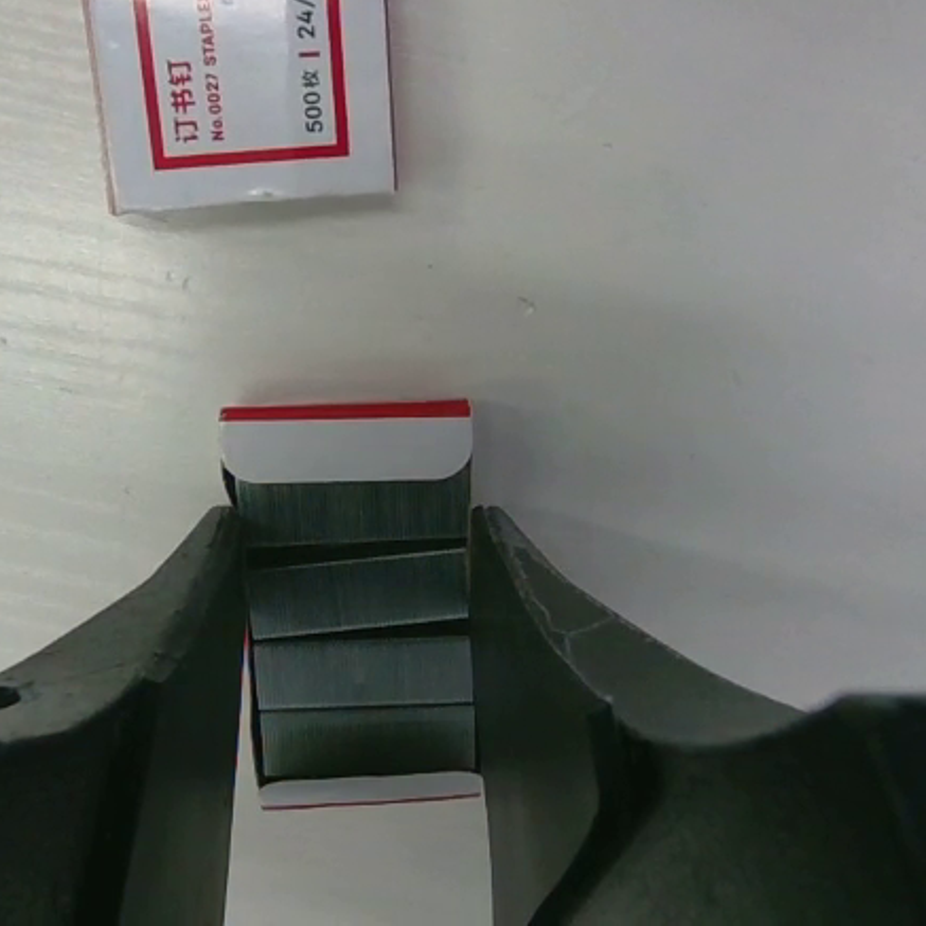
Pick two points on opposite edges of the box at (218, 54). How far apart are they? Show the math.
Physical size: about 3.9 cm
Edge pixels: (93, 61), (387, 45)
Size in the image = sqrt((387 - 93)^2 + (61 - 45)^2) = 294 px
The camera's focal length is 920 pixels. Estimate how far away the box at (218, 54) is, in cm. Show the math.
Distance from the camera = focal length * physical size / size in the image = 920 * 3.9 / 294 = 12.2 cm
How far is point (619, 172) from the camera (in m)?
0.139
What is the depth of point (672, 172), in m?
0.139
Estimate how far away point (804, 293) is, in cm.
14.6
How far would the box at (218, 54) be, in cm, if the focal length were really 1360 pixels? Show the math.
Distance from the camera = focal length * physical size / size in the image = 1360 * 3.9 / 294 = 18.0 cm
